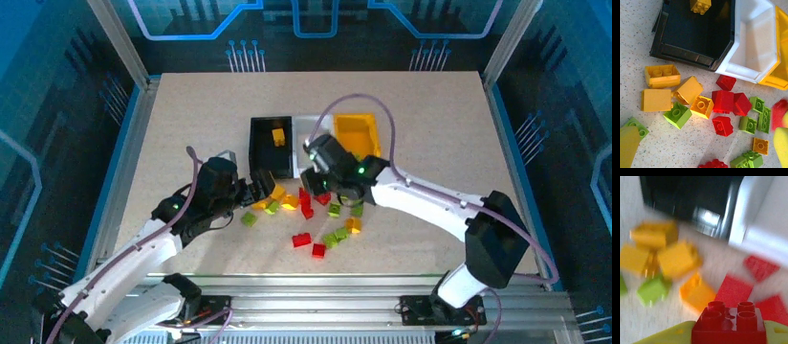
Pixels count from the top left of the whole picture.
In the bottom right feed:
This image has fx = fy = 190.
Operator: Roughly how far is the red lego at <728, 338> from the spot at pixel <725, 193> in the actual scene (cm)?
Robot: 21.7 centimeters
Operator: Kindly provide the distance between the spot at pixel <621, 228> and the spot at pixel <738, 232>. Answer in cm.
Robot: 18.1 centimeters
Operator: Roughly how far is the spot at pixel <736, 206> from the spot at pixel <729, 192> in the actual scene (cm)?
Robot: 1.5 centimeters
